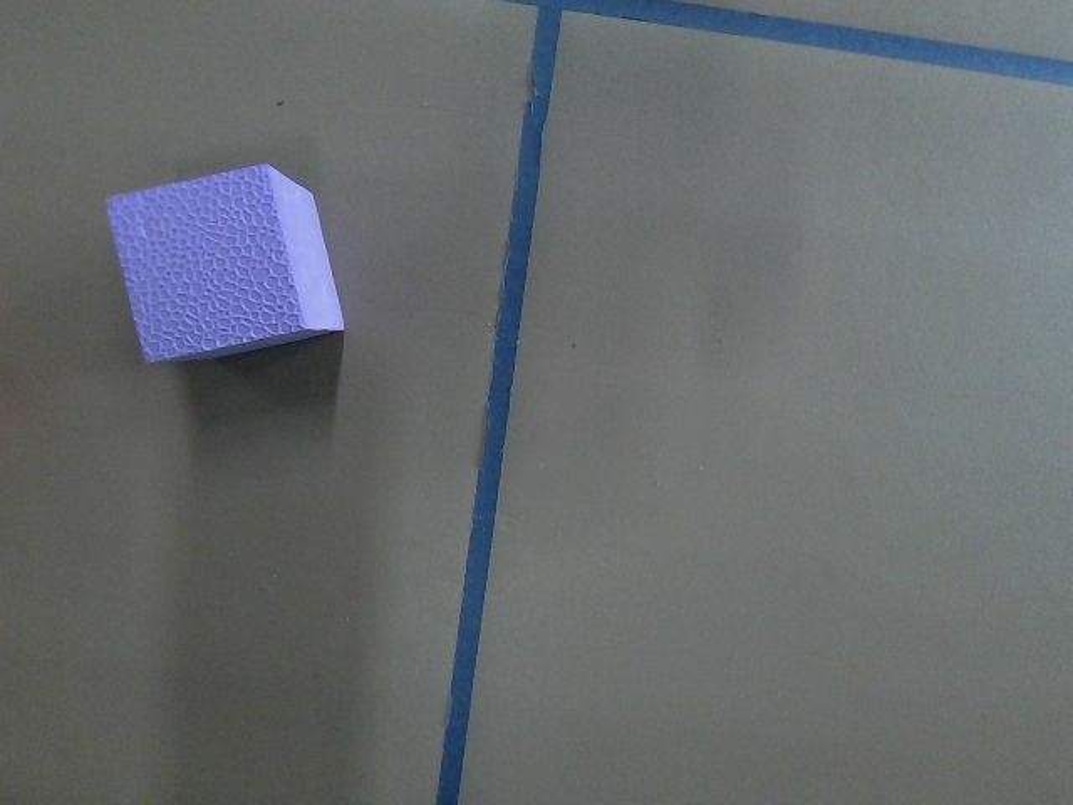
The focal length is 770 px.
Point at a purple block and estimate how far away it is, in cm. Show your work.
Position in the image: (220, 267)
Edges: (125, 285), (324, 243)
Size in the image = √((324 − 125)² + (285 − 243)²) = 203 px
Actual size ≈ 7.8 cm
Distance from the camera = focal length × actual size ÷ size in the image = 770 × 7.8 ÷ 203 = 29.6 cm
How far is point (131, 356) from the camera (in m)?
0.339
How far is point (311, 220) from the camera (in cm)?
32.0
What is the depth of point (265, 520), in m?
0.346
